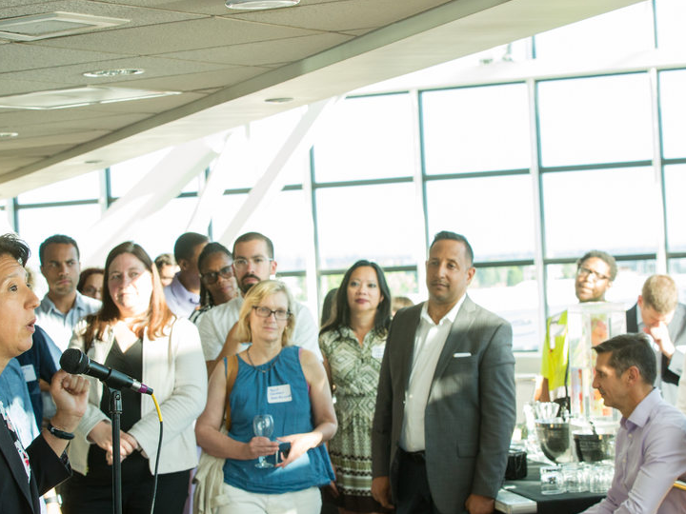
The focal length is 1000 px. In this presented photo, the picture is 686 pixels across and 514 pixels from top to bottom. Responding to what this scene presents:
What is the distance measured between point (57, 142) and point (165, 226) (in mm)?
6122

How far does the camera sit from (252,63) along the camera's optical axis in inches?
187

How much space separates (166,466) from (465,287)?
146 cm

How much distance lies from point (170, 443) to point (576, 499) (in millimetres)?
1595

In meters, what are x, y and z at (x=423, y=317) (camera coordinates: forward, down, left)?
(4.32, 0.26, -0.35)

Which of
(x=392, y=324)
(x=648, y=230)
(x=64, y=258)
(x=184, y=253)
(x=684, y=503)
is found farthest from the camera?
(x=648, y=230)

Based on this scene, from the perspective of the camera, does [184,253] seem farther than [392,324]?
Yes

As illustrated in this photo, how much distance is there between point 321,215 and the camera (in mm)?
12810

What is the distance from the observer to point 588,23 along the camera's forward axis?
12145mm

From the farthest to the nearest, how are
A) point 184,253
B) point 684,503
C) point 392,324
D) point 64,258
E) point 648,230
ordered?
point 648,230, point 184,253, point 64,258, point 392,324, point 684,503

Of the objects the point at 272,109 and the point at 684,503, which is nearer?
the point at 684,503

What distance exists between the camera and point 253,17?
3664 millimetres

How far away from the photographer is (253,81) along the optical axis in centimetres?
521

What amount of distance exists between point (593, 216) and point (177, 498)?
29.5 feet

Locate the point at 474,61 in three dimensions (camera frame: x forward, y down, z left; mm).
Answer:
(11937, -2328, -1571)

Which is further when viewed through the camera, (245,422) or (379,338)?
(379,338)

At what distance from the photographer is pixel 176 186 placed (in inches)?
469

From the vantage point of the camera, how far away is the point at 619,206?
1187 centimetres

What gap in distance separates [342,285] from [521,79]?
767cm

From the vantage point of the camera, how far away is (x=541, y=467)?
4.20 metres

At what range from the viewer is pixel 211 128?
6700mm

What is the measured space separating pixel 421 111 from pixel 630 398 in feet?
29.9

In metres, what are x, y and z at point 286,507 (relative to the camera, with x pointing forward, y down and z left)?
(3.94, 0.99, 0.22)
